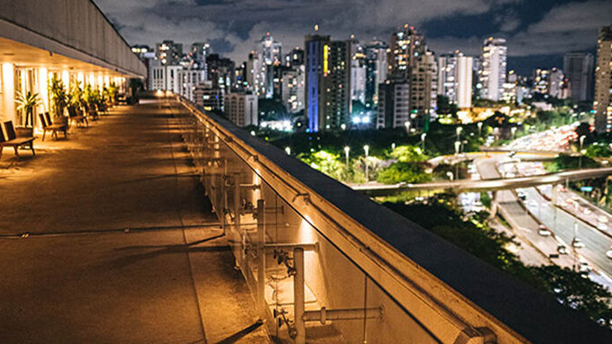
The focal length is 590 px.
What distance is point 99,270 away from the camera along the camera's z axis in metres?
4.61

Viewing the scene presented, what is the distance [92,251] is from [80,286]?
3.18 ft

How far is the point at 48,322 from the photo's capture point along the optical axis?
11.7 feet

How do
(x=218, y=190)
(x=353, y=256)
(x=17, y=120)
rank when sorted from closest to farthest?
1. (x=353, y=256)
2. (x=218, y=190)
3. (x=17, y=120)

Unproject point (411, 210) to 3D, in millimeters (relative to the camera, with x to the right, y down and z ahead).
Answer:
(9894, 3579, 55405)

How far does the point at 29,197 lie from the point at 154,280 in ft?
13.0

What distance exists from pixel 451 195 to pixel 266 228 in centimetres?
7200

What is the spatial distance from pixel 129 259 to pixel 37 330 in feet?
4.91

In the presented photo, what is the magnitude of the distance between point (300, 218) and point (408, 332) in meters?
1.25

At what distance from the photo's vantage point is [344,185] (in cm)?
315

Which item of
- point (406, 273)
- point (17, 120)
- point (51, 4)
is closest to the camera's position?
point (406, 273)

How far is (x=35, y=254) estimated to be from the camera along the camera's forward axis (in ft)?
16.5

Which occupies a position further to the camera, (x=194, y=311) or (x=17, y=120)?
(x=17, y=120)

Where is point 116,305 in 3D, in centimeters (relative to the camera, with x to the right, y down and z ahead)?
(-127, 89, 389)

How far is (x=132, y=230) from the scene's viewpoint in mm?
5887

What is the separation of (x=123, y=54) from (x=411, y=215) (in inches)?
1274

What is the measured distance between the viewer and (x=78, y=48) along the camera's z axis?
47.4 feet

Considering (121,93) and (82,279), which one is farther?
(121,93)

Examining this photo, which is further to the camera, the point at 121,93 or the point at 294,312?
the point at 121,93

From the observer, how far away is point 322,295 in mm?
2345

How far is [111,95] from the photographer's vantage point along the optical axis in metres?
34.0

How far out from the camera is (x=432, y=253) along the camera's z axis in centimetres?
185

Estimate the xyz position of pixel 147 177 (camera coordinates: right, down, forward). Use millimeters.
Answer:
(-2501, 85, 9189)
